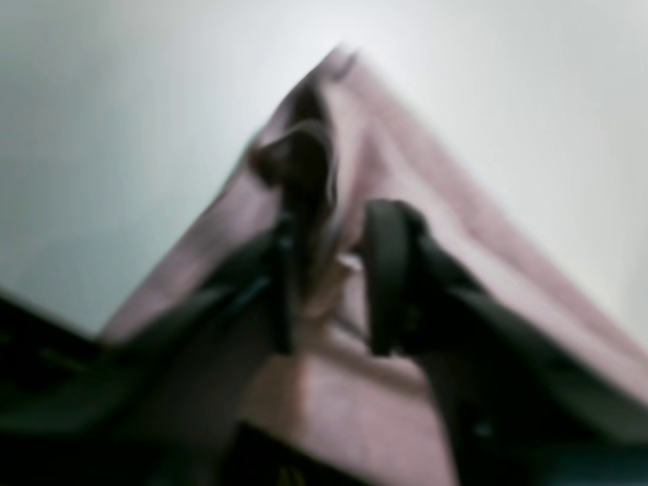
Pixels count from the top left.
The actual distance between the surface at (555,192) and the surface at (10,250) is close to 25 centimeters.
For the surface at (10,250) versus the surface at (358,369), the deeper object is the surface at (358,369).
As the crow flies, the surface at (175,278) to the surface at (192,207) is 3 centimeters.
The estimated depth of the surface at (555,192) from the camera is 20 centimeters.
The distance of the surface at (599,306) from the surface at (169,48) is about 26 centimeters.
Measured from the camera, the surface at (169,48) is 14 centimeters away.
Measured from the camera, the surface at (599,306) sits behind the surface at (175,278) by 7 centimeters.
